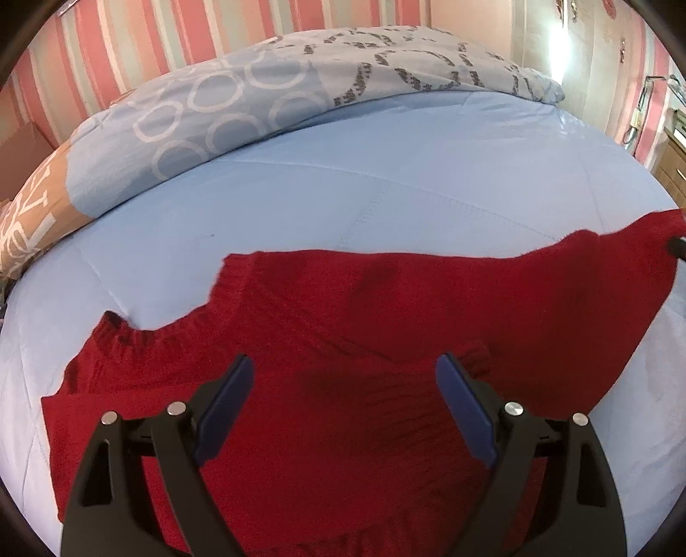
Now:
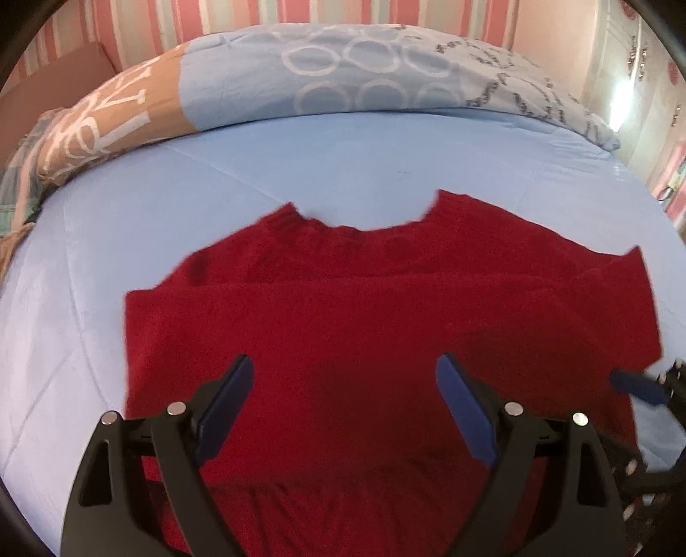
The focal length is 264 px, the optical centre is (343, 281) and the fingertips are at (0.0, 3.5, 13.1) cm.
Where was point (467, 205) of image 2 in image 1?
[251, 269]
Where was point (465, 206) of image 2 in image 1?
[249, 271]
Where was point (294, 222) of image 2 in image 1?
[109, 331]
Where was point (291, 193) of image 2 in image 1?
[124, 291]
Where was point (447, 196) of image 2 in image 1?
[230, 264]
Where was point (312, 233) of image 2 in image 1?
[117, 343]
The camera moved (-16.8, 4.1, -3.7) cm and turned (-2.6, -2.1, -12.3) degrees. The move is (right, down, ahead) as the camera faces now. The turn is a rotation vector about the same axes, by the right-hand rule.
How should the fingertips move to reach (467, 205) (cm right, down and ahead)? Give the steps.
Match in image 1: (251, 269)
Lens distortion: too large to triangulate
Depth ≈ 21.8 cm
Right of the camera ≈ 11.5 cm
Down from the camera ≈ -7.0 cm
Offset = (right, down, depth) - fingertips = (11.5, -7.0, 21.8) - (0.0, 3.5, 13.1) = (11.5, -10.5, 8.7) cm
Is that point where the fingertips would close? no
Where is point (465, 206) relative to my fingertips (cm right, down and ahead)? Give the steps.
Match in image 1: (249, 271)
Lens distortion: too large to triangulate
Depth ≈ 21.7 cm
Right of the camera ≈ 11.2 cm
Down from the camera ≈ -6.9 cm
Offset = (right, down, depth) - fingertips = (11.2, -6.9, 21.7) - (0.0, 3.5, 13.1) = (11.2, -10.4, 8.6) cm
Is that point where the fingertips would close? no
